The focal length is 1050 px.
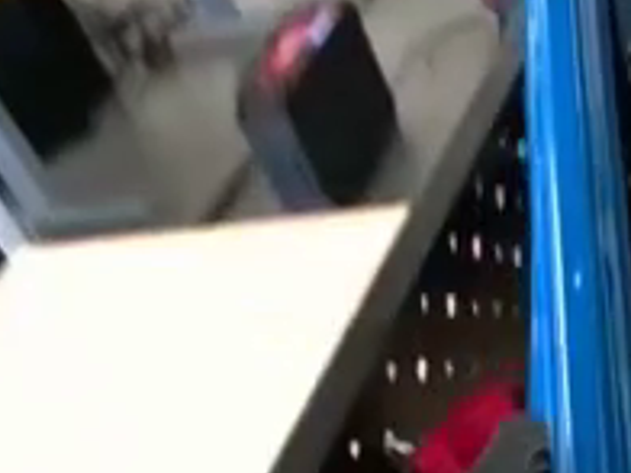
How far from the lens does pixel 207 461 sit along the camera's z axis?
0.952 metres

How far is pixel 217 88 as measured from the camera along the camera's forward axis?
3.926 m

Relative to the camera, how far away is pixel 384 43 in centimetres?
374.7

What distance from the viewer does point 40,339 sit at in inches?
50.18

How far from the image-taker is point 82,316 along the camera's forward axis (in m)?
1.276

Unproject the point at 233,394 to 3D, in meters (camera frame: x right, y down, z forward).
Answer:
(-0.073, 0.151, 1.018)

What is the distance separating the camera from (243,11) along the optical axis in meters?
4.502

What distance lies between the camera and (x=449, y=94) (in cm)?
325.8

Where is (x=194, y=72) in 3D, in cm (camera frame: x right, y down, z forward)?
(-42.9, -61.5, 412.1)

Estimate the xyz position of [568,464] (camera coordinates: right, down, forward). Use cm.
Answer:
(2.1, 1.9, 8.4)

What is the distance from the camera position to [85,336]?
1.234m

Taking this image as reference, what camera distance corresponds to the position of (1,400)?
119.0 cm
